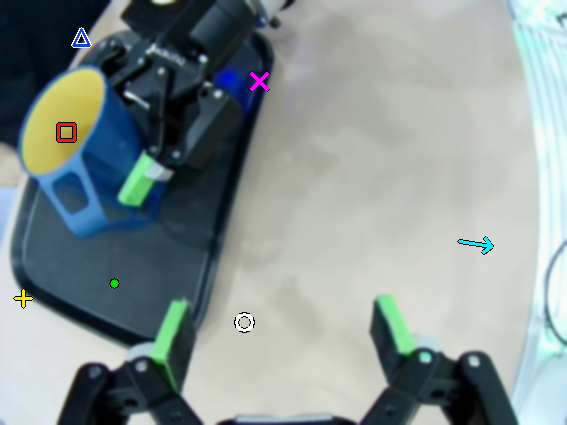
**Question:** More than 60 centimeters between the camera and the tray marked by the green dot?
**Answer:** No.

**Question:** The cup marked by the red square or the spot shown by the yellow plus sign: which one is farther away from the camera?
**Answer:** The spot shown by the yellow plus sign.

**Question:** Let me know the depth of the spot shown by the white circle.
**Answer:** 26 centimeters.

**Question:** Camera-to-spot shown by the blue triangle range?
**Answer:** 38 centimeters.

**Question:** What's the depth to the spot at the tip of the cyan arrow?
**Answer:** 25 centimeters.

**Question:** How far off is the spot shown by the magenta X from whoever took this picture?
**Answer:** 30 centimeters.

